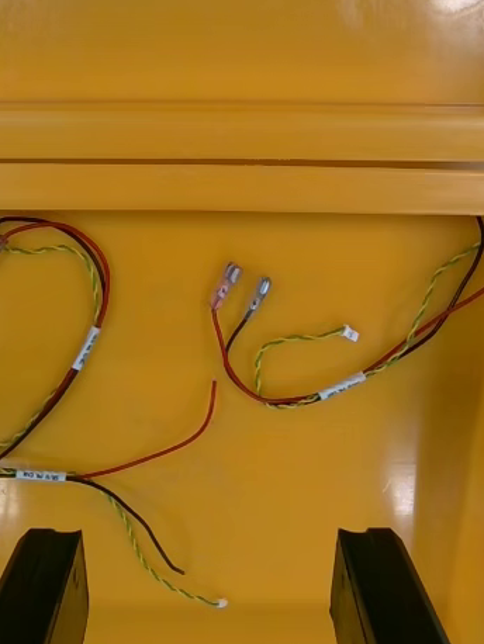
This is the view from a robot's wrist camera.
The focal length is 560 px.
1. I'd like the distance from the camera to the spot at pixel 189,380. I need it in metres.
about 0.271 m
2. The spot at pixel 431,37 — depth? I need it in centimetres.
about 22.6 cm
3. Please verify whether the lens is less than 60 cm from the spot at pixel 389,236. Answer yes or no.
yes
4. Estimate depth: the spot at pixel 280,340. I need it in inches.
about 10.5 in
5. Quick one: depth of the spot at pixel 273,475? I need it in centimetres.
about 29.3 cm
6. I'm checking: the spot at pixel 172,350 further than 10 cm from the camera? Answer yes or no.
yes
